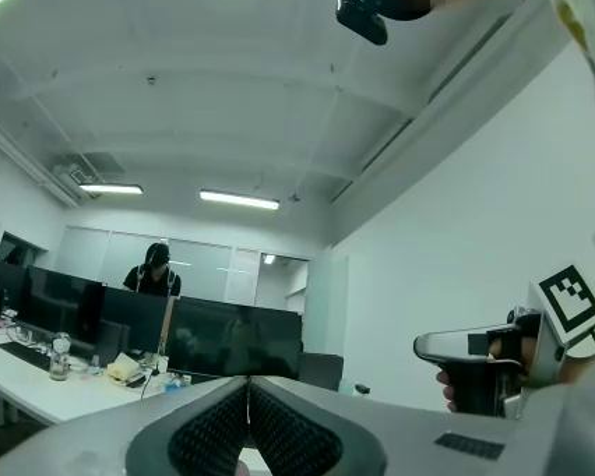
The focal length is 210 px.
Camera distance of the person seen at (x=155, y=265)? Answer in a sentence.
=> The scene depth at the person seen at (x=155, y=265) is 1.34 metres.
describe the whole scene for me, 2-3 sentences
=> This is a bright office with white walls, a white ceiling and glass partitions at the back. A white desk on the left holds several black monitors, a clear bottle and assorted clutter, and someone dressed in black is behind the screens looking down. Gripper jaws with dark textured pads fill the bottom, and a hand on the right holds another device with a black-and-white square marker on it.
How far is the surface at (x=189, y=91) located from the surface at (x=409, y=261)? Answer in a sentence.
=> Taking depth into account, the surface at (x=189, y=91) and the surface at (x=409, y=261) are 2.97 metres apart.
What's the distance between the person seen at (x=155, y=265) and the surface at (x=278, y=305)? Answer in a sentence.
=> The actual distance between the person seen at (x=155, y=265) and the surface at (x=278, y=305) is close to 2.72 metres.
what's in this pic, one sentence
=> A wide-angle view of a white-walled office with a row of dark monitors on a cluttered desk, a person in black behind them, and gripper parts in the foreground.
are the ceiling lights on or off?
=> The ceiling lights are on.
